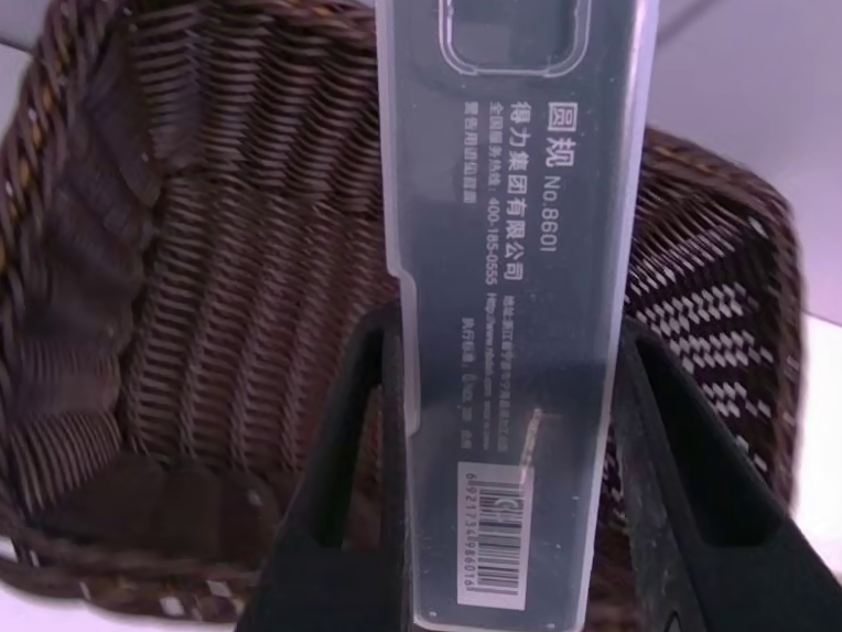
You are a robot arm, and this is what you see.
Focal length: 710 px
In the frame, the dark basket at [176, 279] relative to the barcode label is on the left.
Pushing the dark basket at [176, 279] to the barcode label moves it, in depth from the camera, closer
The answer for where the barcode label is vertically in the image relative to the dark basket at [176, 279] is down.
